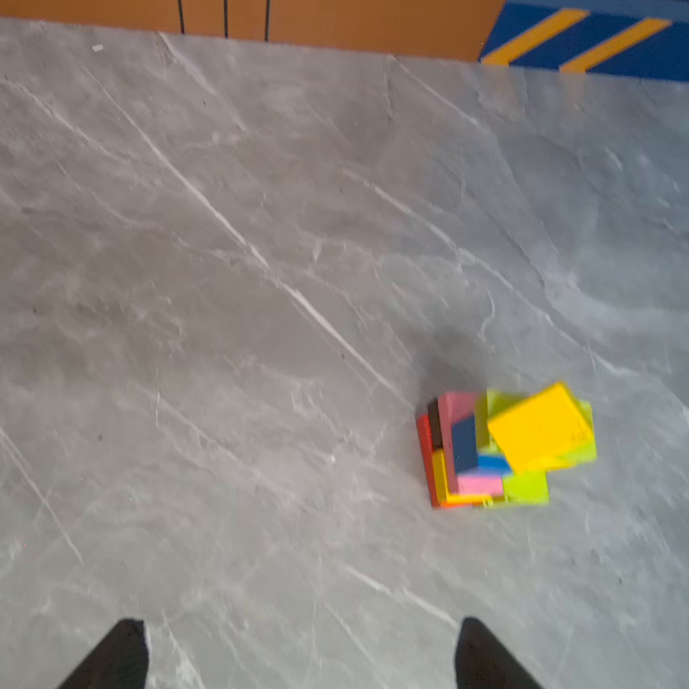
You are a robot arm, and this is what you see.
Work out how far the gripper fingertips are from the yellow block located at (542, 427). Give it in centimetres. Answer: 17.8
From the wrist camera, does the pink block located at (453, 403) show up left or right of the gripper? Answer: right
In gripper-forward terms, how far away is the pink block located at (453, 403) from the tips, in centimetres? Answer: 19.0
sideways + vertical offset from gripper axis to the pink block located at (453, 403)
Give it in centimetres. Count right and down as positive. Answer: (10.0, 4.8)
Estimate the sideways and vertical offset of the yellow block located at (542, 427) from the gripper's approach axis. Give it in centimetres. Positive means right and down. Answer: (12.1, 2.8)
